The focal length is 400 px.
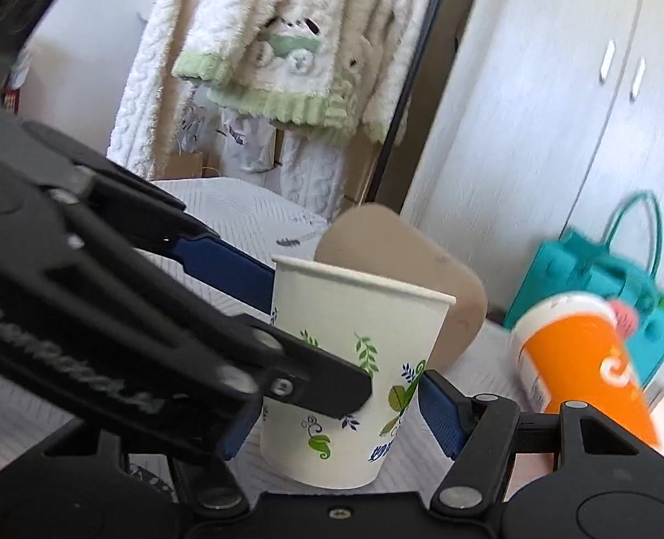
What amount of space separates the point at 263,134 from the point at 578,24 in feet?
3.051

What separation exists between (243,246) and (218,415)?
27.4cm

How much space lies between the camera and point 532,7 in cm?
65.6

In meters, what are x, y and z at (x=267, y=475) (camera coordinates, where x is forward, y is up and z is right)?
(0.155, -0.087, -0.028)

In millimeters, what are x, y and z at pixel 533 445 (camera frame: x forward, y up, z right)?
(83, -42, 49)

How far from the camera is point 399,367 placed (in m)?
0.124

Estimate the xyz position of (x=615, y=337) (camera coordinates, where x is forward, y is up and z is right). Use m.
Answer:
(0.219, -0.043, 0.187)

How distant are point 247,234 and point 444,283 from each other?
197 mm

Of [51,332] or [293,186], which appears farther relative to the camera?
[293,186]

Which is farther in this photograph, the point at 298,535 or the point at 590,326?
the point at 590,326

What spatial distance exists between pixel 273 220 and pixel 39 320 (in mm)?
356

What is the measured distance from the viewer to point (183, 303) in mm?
81

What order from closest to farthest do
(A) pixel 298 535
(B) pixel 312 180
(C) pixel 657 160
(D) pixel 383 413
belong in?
(A) pixel 298 535
(D) pixel 383 413
(C) pixel 657 160
(B) pixel 312 180

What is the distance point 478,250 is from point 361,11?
560mm

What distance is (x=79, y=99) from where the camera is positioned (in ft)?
3.587

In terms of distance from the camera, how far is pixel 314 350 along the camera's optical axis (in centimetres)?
10.7

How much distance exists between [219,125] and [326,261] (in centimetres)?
128.6

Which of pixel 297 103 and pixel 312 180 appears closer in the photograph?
pixel 297 103

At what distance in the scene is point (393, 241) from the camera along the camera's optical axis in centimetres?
25.1

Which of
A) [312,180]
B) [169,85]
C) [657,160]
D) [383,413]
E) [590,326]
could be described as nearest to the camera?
[383,413]

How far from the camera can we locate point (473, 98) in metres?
0.785

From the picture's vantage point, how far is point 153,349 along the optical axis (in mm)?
64

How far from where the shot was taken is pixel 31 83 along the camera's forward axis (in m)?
0.922
